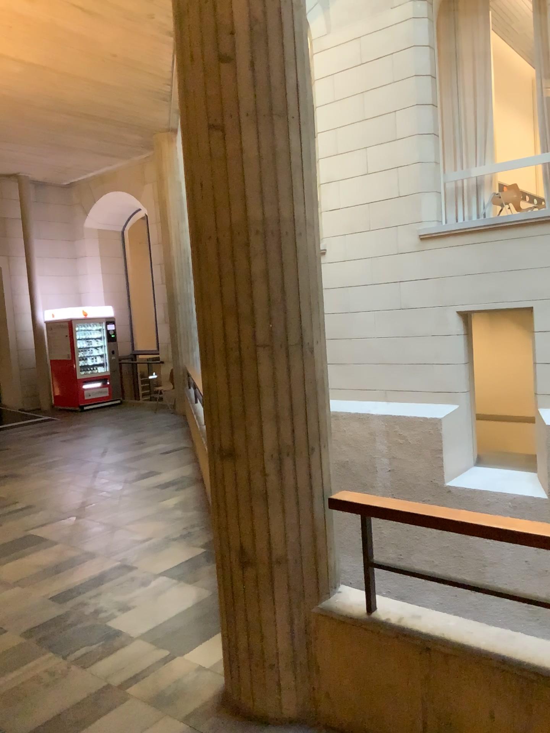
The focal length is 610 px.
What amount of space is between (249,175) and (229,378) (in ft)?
2.56

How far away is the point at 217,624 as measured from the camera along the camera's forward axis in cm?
265

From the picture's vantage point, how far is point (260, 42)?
227cm

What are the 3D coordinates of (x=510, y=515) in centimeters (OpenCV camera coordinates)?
(83, 55, 215)

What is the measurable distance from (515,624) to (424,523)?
1.42ft

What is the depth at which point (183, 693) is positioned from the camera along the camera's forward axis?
2.67m

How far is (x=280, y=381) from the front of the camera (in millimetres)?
2357

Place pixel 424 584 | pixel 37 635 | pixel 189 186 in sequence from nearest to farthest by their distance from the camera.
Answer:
pixel 424 584 < pixel 189 186 < pixel 37 635

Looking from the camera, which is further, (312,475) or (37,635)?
(37,635)

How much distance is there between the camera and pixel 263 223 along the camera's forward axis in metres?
2.31

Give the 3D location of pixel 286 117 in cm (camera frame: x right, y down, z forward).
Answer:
(5, -92, 231)

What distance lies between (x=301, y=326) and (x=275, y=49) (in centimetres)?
105

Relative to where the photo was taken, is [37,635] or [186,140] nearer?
[186,140]

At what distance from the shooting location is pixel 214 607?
3.32 m

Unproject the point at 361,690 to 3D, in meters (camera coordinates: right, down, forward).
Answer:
(0.33, 1.27, 2.34)

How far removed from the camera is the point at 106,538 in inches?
182

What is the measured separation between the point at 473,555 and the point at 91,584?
8.71 ft

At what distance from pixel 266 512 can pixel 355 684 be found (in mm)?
741

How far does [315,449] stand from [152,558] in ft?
7.37

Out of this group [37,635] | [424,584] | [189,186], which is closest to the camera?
[424,584]

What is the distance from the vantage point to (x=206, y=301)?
7.87 ft

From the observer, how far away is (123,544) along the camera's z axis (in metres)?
4.49
